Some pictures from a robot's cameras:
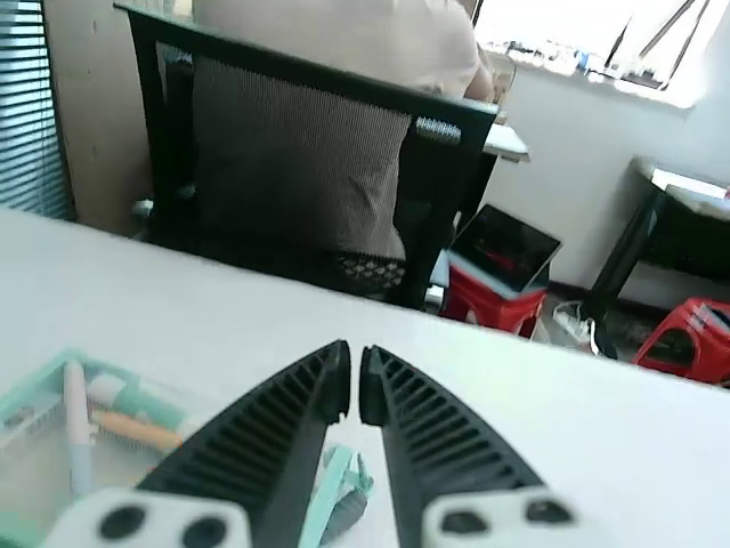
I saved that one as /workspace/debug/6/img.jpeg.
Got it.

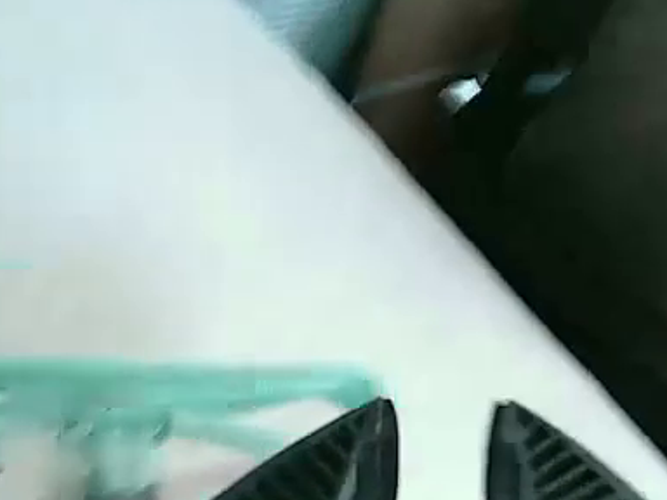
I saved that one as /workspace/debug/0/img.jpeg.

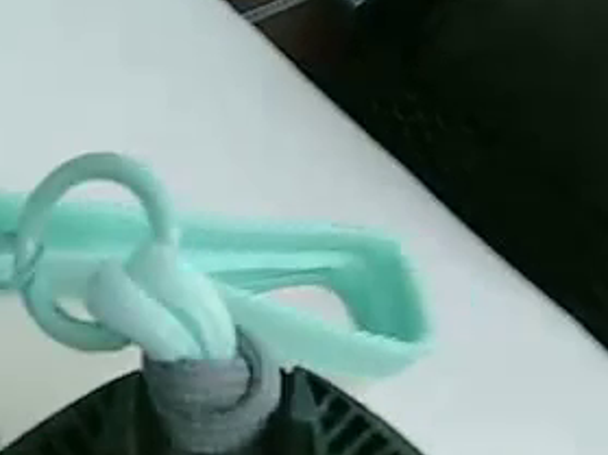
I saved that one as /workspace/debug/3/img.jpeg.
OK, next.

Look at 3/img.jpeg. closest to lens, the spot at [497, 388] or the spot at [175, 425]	spot at [175, 425]
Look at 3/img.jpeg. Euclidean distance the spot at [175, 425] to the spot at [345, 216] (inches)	14.9
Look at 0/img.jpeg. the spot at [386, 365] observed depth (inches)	18.4
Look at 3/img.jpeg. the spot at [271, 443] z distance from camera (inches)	5.0
